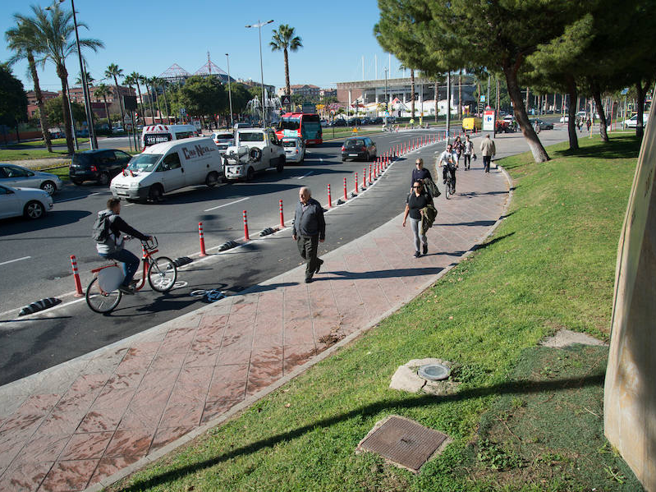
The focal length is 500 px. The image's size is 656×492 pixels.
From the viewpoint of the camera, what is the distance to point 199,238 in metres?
13.3

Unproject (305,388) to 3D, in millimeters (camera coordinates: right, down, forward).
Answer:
(-260, 1611, 5588)

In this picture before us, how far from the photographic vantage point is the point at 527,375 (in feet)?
15.6

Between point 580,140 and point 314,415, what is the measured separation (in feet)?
119

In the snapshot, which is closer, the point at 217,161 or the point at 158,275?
the point at 158,275

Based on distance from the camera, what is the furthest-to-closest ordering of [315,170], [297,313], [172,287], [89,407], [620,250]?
1. [315,170]
2. [172,287]
3. [297,313]
4. [89,407]
5. [620,250]

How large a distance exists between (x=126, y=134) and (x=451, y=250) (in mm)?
76035

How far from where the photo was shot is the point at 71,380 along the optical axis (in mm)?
6355

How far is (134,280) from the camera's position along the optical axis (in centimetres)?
904

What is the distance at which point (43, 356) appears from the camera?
7.11 metres

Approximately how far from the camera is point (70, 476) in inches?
181

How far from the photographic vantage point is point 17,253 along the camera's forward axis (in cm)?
1237

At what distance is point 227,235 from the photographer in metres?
14.0

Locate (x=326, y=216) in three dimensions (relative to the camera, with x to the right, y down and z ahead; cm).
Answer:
(-6, -95, 1598)

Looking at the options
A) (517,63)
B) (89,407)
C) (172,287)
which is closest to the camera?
(89,407)

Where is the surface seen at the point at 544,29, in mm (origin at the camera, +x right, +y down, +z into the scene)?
(8425, -8396, 19332)

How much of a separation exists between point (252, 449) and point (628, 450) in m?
2.99

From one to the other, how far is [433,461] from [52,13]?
123 feet

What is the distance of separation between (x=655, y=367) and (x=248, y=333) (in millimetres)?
5469

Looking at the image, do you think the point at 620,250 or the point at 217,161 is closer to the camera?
the point at 620,250

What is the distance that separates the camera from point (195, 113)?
252 feet

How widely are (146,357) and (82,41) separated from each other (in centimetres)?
3257

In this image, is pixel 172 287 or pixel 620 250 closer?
pixel 620 250
